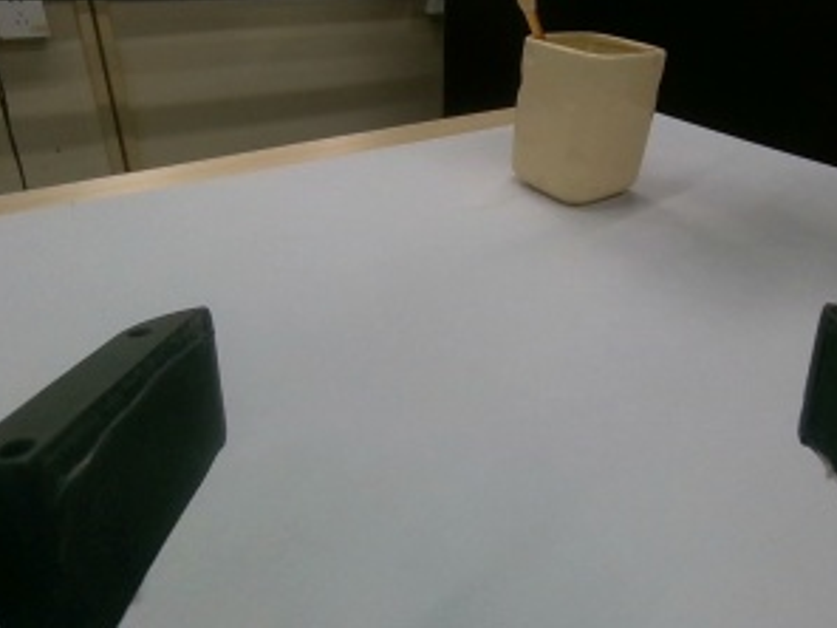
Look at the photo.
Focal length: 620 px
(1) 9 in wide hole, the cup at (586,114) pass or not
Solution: Yes
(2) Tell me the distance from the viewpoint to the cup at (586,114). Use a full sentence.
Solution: The z-distance from the camera to the cup at (586,114) is 422 mm.
